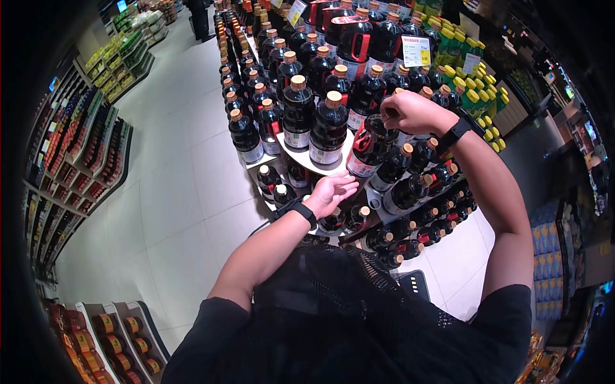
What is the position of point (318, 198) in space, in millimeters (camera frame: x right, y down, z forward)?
(-13, -2, 464)

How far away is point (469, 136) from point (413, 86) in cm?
40.9

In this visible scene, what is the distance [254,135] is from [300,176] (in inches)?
9.56

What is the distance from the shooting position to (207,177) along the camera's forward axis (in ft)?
5.188

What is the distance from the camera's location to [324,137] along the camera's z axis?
505 mm

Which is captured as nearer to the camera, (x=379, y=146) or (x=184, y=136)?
(x=379, y=146)

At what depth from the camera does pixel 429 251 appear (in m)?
1.513

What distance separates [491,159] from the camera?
0.226 m

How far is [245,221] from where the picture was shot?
1512 mm

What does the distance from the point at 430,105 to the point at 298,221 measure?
0.352 m

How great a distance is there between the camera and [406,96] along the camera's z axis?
305 millimetres

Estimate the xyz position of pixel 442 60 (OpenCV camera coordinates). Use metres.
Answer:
(0.502, -0.584, 0.573)

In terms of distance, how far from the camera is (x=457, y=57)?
0.559m

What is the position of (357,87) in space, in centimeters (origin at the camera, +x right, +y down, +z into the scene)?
(10.1, -33.6, 52.5)

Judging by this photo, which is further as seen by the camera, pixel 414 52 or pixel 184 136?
pixel 184 136

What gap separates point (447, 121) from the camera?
0.271 m

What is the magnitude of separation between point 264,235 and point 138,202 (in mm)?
2200

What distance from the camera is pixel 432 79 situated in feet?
1.808

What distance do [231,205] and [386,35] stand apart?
1593mm

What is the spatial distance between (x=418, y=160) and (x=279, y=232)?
1.831ft
